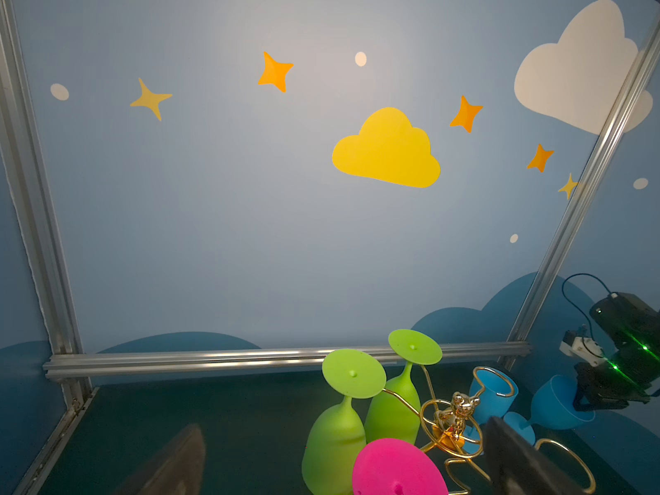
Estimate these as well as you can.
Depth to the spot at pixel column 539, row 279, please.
82.6 cm.
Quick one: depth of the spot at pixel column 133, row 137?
48.1 cm.
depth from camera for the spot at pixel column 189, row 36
45.9 cm.
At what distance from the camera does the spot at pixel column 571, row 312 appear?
75.8 cm.
